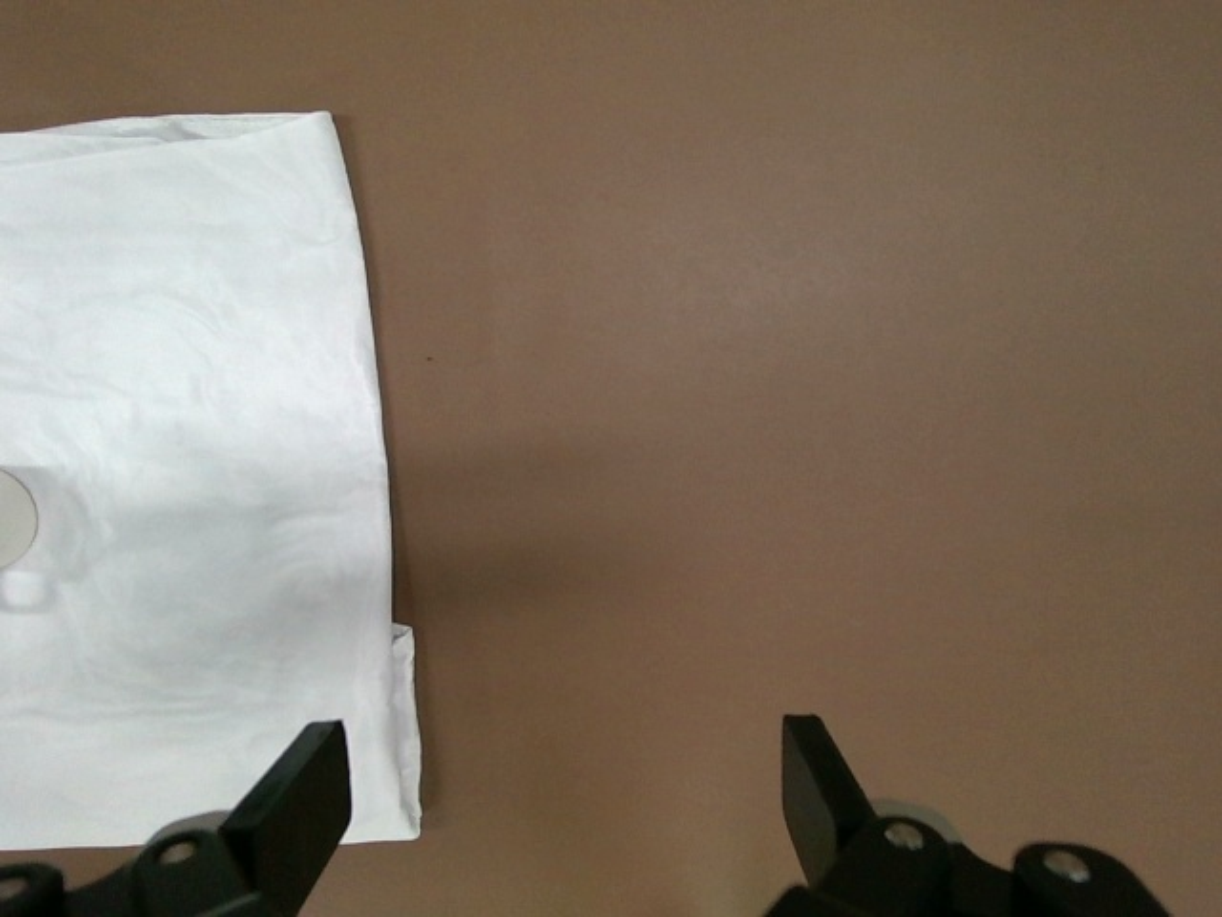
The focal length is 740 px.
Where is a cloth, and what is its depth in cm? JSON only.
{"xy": [174, 342], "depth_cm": 58.6}
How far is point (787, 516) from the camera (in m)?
0.601
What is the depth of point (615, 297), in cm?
57.9
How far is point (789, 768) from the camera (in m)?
0.140
